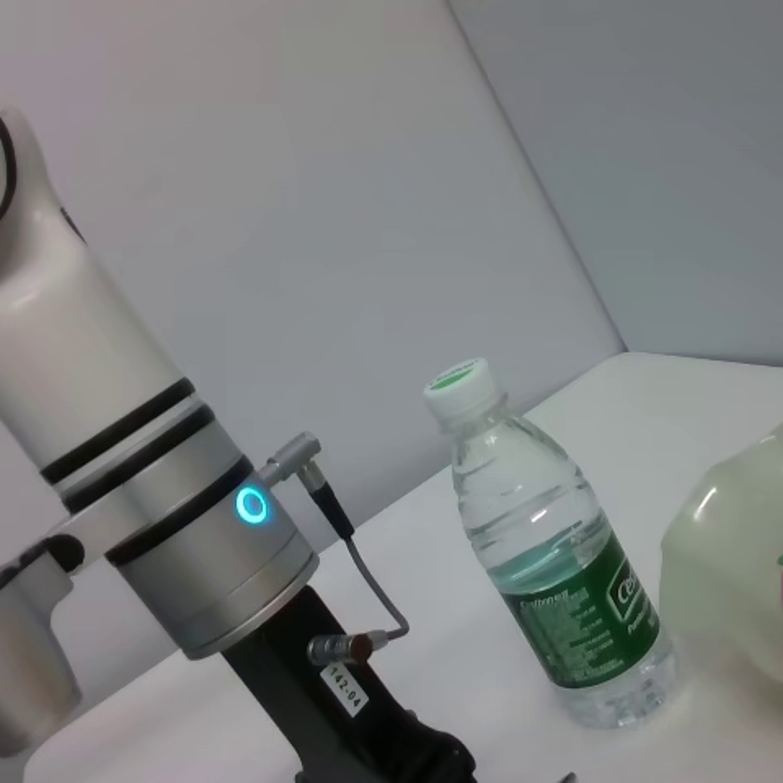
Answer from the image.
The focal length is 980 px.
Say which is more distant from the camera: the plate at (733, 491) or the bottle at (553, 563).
plate
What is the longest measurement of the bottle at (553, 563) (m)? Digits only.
0.182
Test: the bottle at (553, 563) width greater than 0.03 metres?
yes
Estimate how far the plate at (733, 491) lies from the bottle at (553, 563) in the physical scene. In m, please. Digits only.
0.126
